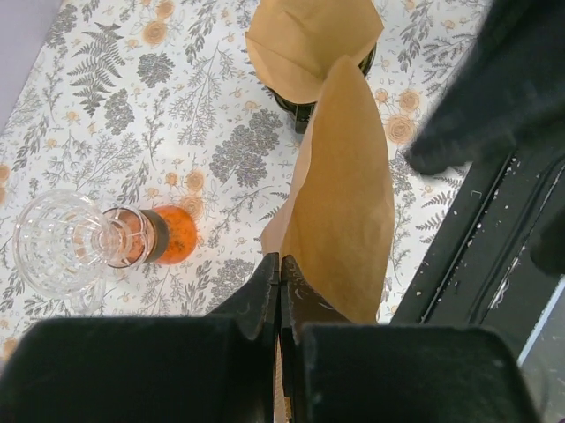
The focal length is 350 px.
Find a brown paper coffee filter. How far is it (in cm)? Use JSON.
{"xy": [297, 39], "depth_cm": 32.2}
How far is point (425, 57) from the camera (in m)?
0.480
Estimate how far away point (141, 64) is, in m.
0.548
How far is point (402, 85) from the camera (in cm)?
48.4
